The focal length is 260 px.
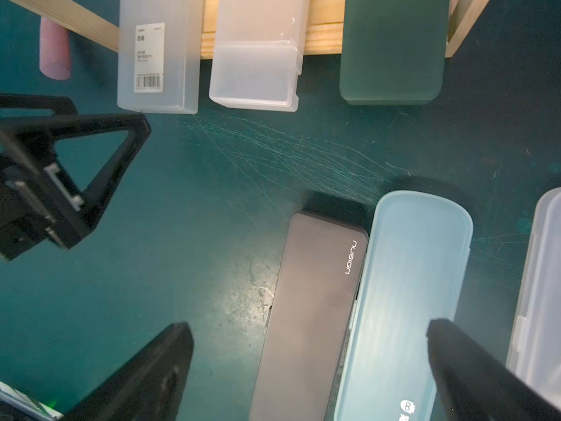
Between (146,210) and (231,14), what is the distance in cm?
21.2

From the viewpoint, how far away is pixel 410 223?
0.650 ft

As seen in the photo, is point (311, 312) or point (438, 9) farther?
point (311, 312)

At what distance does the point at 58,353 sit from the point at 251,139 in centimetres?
37.6

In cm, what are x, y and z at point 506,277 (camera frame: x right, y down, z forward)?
(18.1, 5.0, 19.0)

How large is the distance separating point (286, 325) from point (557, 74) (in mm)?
285

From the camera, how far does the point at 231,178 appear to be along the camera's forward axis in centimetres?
26.7

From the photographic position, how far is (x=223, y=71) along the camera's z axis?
8.13 inches

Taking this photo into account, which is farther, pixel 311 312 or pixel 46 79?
pixel 46 79

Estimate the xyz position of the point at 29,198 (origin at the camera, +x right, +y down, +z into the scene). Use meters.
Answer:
(-0.127, -0.006, 0.142)

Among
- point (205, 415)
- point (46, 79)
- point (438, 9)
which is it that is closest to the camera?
point (438, 9)

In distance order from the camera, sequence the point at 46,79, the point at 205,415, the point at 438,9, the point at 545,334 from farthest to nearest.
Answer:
the point at 46,79 → the point at 205,415 → the point at 545,334 → the point at 438,9

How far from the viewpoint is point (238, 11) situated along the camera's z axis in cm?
20.0

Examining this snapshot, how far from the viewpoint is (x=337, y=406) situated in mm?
234

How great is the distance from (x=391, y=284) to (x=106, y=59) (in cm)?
38.5

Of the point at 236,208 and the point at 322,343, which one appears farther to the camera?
the point at 236,208

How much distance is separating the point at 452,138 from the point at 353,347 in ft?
0.607

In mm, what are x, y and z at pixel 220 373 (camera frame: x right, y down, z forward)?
(-62, 162, 290)

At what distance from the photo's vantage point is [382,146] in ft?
0.702

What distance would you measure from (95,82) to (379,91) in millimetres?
331

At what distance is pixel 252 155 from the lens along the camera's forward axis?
0.842ft

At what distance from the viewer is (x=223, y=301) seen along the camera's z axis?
0.926 feet

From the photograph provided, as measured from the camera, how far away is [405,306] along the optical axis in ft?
0.674
